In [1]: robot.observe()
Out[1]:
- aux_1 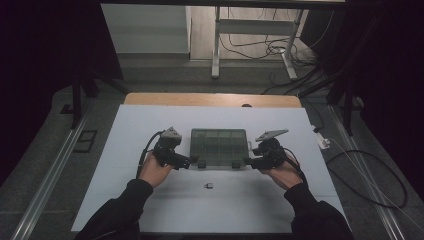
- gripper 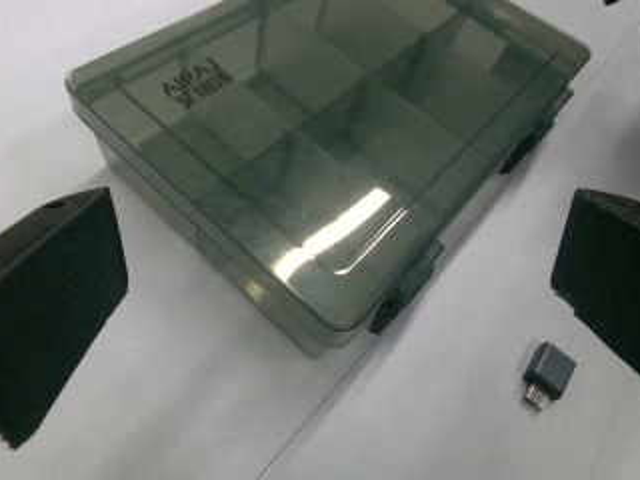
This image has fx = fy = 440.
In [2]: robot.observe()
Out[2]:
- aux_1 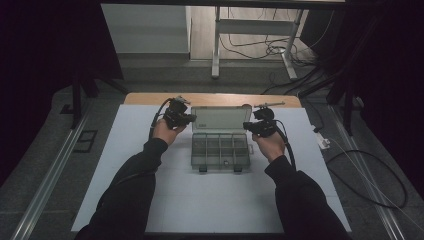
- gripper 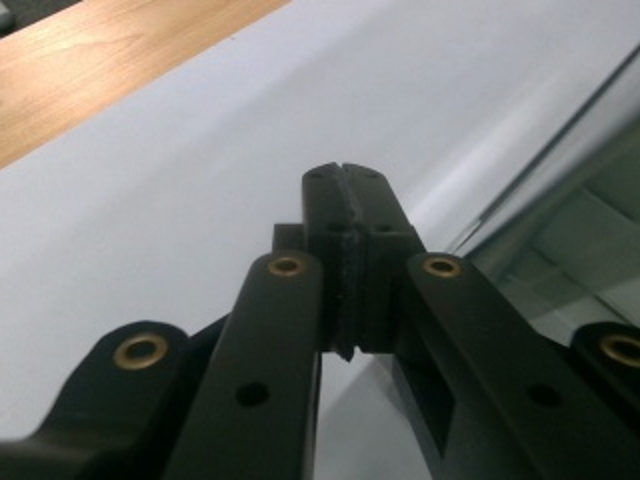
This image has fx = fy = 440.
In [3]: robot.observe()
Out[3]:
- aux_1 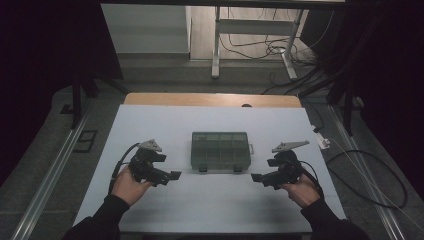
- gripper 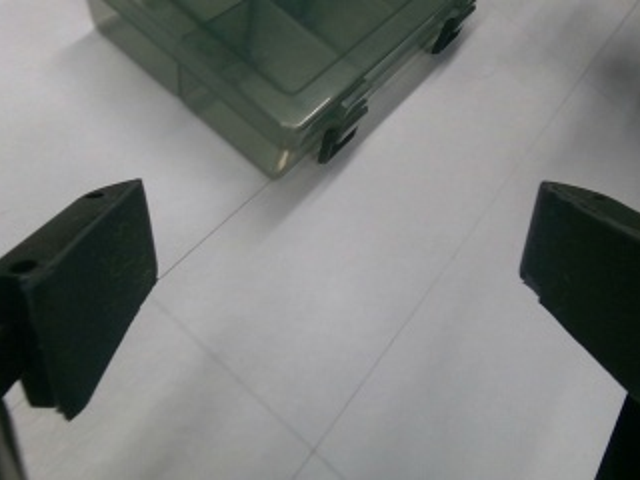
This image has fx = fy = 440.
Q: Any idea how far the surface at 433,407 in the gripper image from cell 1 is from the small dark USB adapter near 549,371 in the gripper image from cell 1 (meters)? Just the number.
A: 0.050
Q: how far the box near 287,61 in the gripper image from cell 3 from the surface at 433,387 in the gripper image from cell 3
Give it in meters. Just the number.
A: 0.154
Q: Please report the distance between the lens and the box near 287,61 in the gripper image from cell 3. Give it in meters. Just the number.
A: 0.182
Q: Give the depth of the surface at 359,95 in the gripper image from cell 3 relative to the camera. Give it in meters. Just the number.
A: 0.196
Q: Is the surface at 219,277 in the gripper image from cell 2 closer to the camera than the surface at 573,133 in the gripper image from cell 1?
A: yes
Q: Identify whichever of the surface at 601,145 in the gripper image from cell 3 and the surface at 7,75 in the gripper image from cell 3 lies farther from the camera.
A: surface at 601,145 in the gripper image from cell 3
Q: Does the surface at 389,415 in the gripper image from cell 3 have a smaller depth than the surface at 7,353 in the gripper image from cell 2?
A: no
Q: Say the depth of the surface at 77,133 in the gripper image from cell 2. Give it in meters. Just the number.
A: 0.198
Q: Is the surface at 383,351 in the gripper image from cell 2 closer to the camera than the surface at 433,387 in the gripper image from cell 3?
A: yes
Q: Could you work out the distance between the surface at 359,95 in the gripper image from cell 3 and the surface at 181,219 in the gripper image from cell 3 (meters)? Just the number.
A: 0.097
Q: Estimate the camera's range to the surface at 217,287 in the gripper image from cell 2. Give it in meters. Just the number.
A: 0.173
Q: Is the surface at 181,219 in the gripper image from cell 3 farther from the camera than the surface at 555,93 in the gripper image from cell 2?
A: no
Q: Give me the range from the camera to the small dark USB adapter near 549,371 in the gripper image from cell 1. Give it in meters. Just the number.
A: 0.174
